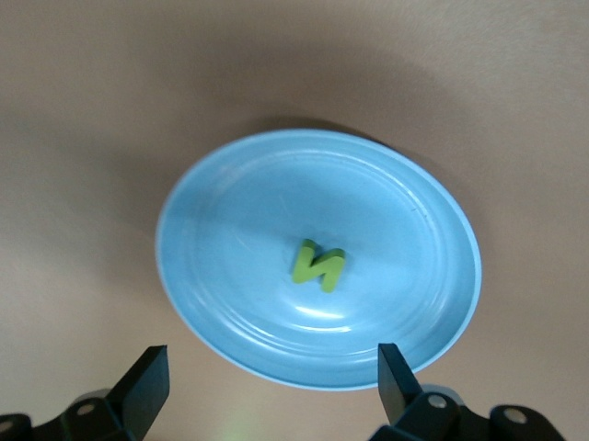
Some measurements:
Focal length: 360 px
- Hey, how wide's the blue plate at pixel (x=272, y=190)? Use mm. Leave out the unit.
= 191
